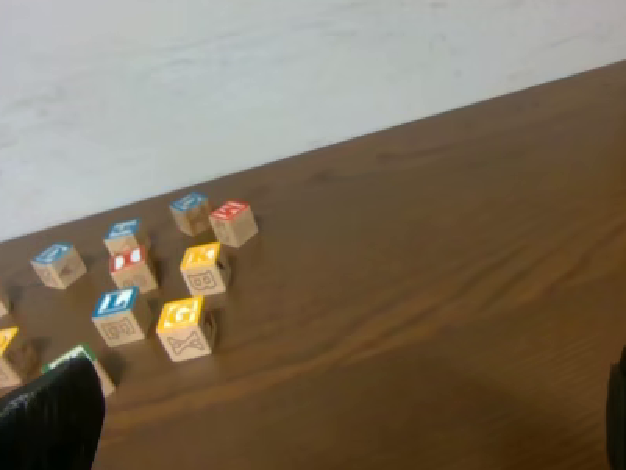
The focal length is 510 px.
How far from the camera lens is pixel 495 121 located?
0.577 m

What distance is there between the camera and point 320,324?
36.4 cm

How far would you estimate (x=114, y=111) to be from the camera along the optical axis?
565 millimetres

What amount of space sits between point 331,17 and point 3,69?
0.344 meters

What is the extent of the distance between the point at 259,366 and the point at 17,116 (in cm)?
40.6

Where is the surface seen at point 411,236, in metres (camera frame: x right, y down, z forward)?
(0.084, 0.001, 0.427)

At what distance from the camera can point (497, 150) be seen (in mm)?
517

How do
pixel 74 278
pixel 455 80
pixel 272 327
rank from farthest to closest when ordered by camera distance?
pixel 455 80 > pixel 74 278 > pixel 272 327

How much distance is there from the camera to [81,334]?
423 mm

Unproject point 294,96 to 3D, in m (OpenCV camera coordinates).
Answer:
(-0.021, -0.163, 0.591)

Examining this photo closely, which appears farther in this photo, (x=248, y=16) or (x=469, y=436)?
(x=248, y=16)

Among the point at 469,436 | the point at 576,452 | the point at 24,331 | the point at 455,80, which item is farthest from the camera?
the point at 455,80

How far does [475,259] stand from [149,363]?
25.1 cm

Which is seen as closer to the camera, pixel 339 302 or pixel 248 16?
pixel 339 302

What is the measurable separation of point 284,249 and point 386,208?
0.102 metres

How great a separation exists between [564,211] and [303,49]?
1.089 ft

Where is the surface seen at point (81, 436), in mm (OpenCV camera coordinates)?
(-40, 35, 92)

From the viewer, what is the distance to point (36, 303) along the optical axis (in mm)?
480

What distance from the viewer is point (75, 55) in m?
0.531

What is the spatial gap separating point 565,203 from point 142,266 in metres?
0.361

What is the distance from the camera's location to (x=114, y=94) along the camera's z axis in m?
0.556

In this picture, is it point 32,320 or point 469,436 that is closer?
point 469,436

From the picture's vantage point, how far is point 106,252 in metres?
0.531
